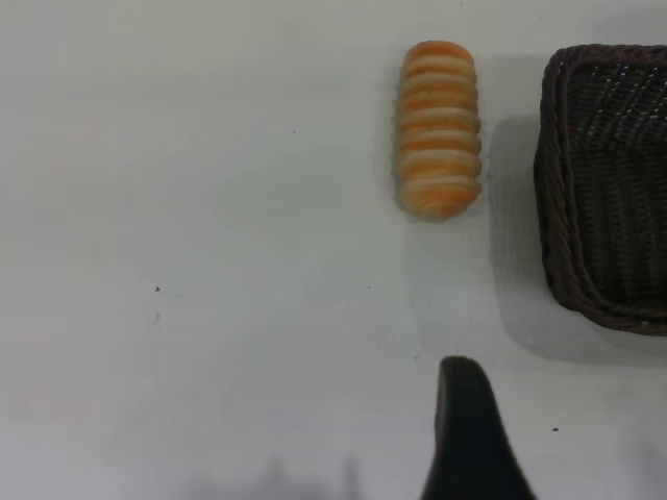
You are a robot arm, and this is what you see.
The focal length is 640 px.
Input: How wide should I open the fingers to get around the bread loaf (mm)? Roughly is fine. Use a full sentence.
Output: To grasp the bread loaf, the gripper must open about 62 mm.
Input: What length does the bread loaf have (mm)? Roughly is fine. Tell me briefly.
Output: At its longest, the bread loaf measures roughly 142 mm.
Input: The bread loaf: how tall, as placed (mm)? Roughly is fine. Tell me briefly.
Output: The bread loaf stands 39 mm high.
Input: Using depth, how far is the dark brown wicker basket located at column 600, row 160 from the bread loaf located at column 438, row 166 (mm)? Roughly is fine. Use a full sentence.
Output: The vector from the dark brown wicker basket located at column 600, row 160 to the bread loaf located at column 438, row 166 has a length of 142 mm.
